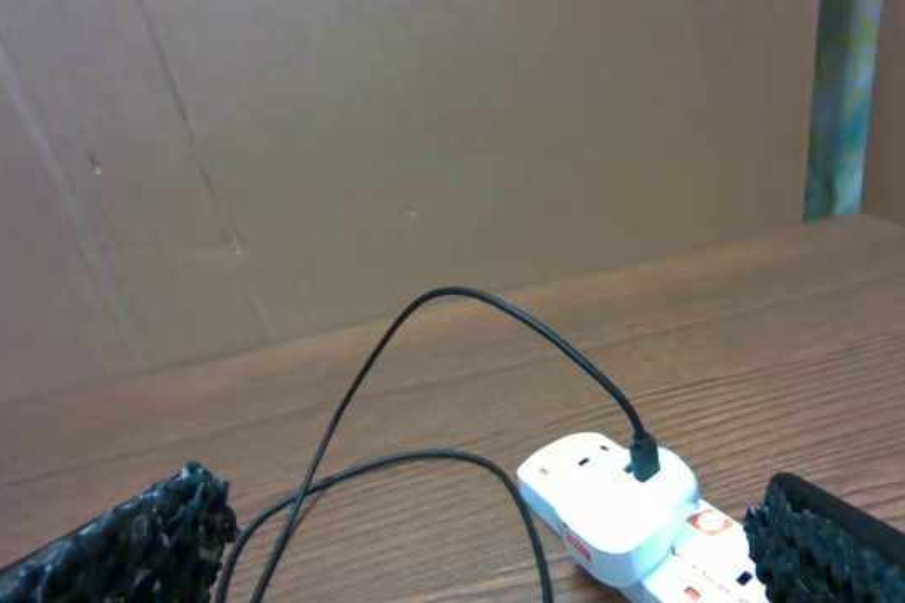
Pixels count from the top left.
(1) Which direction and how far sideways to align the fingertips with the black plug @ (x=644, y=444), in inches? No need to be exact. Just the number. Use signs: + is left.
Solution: -3
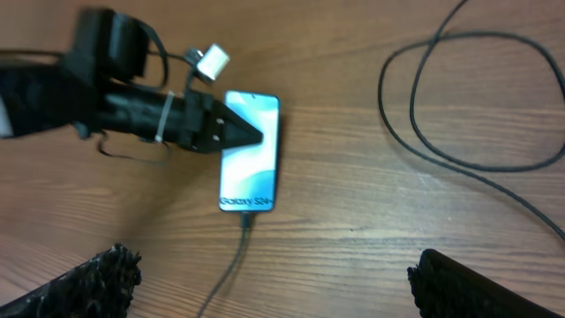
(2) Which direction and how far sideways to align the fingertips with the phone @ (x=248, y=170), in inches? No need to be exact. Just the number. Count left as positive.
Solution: 2
